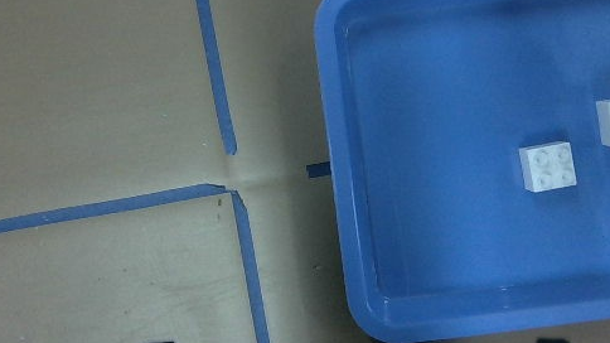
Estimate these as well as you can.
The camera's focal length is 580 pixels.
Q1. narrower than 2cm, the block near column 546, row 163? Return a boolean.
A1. false

